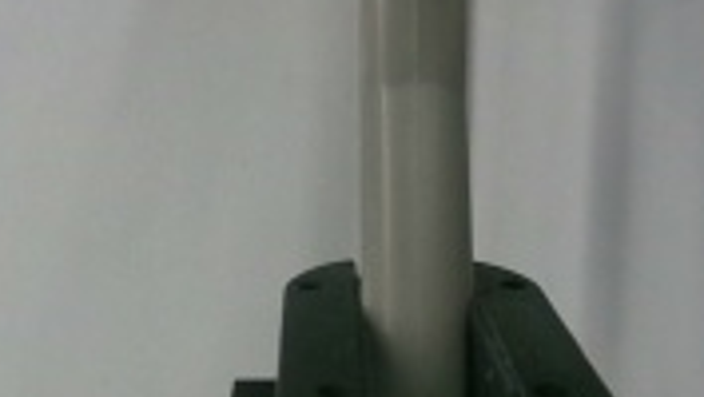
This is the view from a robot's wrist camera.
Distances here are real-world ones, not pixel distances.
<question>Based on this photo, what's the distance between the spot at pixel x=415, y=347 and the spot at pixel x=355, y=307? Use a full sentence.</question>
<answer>Between the spot at pixel x=415, y=347 and the spot at pixel x=355, y=307, the distance is 0.009 m.</answer>
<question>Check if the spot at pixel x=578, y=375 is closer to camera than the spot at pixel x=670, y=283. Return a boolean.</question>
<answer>True</answer>
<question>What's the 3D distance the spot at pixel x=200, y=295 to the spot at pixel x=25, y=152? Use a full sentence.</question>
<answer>The segment joining the spot at pixel x=200, y=295 and the spot at pixel x=25, y=152 has a length of 0.102 m.</answer>
